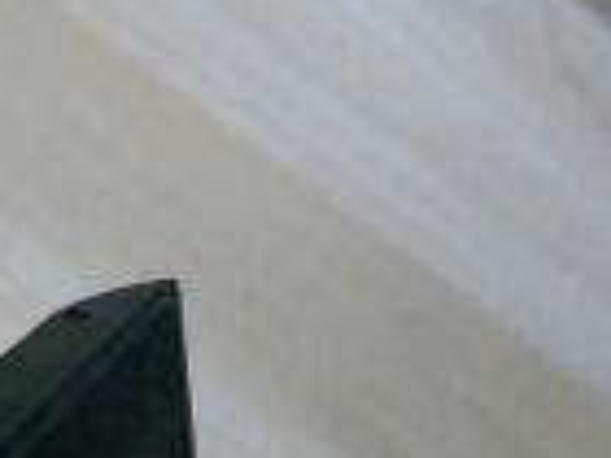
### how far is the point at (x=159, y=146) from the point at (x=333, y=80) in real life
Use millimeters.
Roughly 41 mm

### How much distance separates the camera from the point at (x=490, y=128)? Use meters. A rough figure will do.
Roughly 0.21 m

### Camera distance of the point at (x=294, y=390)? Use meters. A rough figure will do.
Roughly 0.20 m

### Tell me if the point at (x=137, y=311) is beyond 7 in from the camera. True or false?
False

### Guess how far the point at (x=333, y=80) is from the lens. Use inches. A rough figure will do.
Roughly 9 in

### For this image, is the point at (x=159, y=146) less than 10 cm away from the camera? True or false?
False

